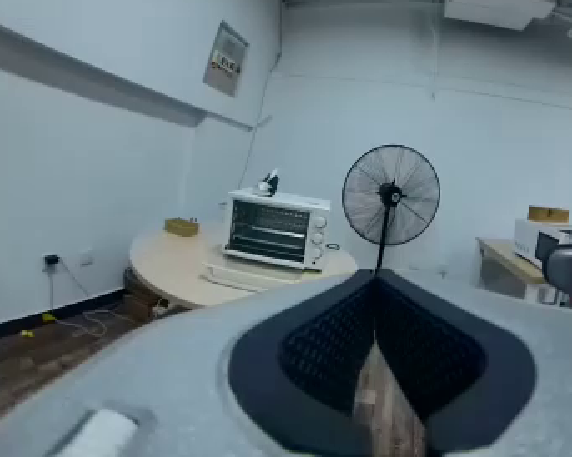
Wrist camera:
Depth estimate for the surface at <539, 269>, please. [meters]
About 1.04 m
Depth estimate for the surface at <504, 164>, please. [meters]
About 1.70 m
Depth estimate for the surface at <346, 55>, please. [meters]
About 2.15 m
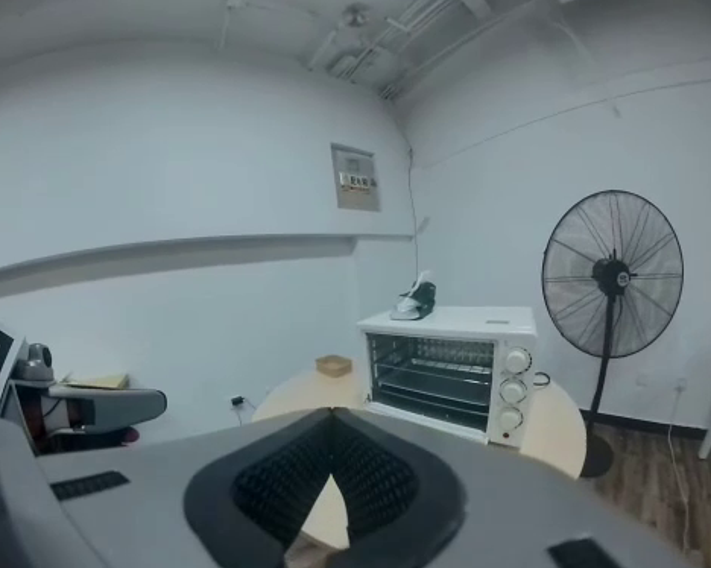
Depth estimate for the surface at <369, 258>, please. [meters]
About 1.96 m
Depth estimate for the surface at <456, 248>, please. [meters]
About 1.91 m
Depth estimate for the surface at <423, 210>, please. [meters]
About 2.15 m
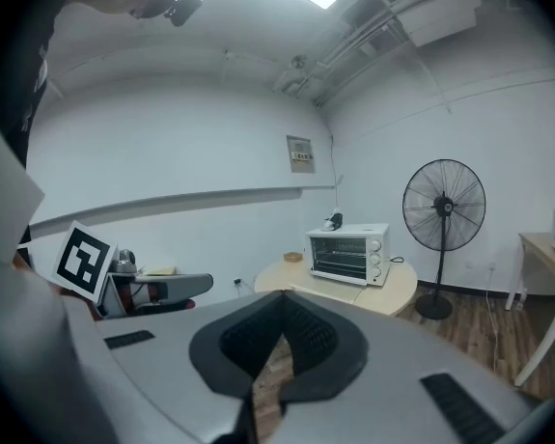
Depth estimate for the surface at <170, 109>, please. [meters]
About 1.20 m
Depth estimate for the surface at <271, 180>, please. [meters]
About 1.78 m
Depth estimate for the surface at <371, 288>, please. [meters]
About 0.59 m
